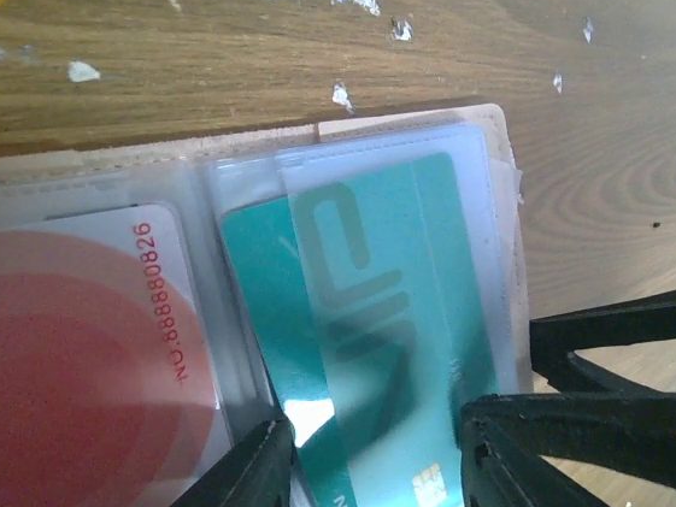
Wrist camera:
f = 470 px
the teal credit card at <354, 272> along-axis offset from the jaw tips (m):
0.018
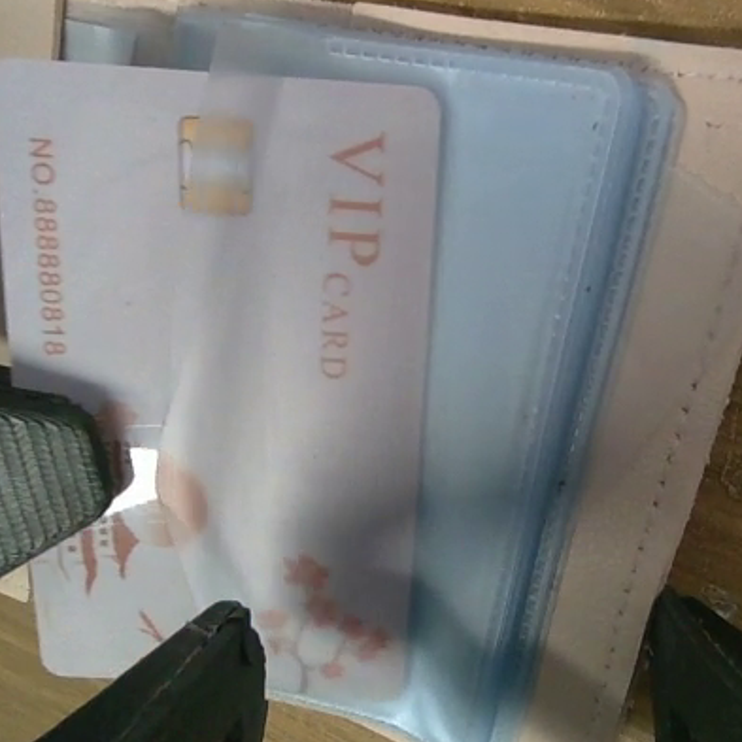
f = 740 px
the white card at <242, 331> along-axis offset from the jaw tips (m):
0.016
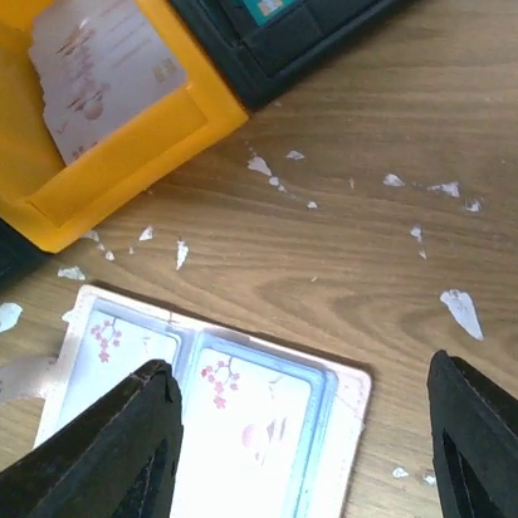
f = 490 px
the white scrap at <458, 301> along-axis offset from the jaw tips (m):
0.093
